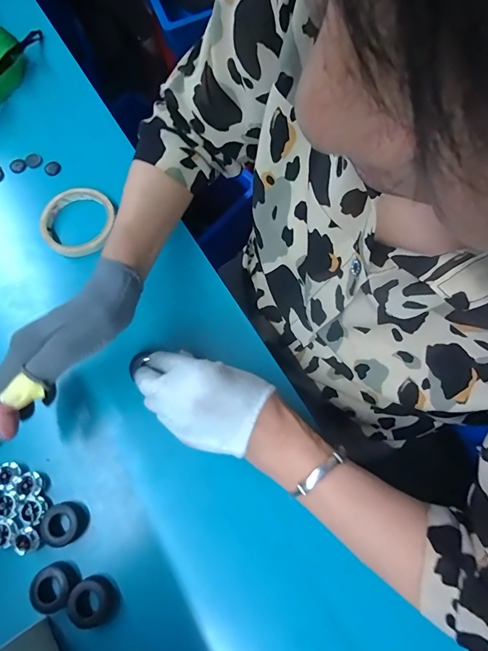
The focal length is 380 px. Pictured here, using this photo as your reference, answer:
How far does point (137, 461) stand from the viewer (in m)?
0.386

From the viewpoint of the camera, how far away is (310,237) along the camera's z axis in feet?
0.963

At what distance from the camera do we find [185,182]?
398 millimetres

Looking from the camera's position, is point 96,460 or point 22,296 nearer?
point 96,460

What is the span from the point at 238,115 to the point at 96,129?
1.498ft

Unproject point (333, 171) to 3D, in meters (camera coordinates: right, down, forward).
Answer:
(0.060, -0.103, 0.253)

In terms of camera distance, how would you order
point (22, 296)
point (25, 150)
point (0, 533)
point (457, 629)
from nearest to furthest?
point (457, 629) < point (0, 533) < point (22, 296) < point (25, 150)

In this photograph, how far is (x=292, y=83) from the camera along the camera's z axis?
0.255 metres

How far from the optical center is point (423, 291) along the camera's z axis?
0.757ft

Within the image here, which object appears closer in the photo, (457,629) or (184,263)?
(457,629)

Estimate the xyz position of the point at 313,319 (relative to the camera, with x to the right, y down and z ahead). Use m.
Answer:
(0.064, -0.005, 0.350)

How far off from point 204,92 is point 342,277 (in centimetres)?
20.1

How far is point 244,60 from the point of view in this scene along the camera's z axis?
0.937ft

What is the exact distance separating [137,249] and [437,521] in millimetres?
344

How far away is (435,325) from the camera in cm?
25.7

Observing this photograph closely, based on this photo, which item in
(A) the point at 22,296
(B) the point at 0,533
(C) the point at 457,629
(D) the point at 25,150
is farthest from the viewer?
(D) the point at 25,150

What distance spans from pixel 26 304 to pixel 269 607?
0.412 metres

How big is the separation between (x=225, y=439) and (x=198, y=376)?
0.061 metres

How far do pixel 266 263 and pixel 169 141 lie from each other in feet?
0.511

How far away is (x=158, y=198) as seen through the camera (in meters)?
0.374

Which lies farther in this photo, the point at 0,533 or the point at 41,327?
the point at 0,533

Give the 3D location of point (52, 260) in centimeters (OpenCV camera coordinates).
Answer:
(-23.1, -7.9, 45.4)

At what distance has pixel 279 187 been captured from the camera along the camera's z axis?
0.323 m
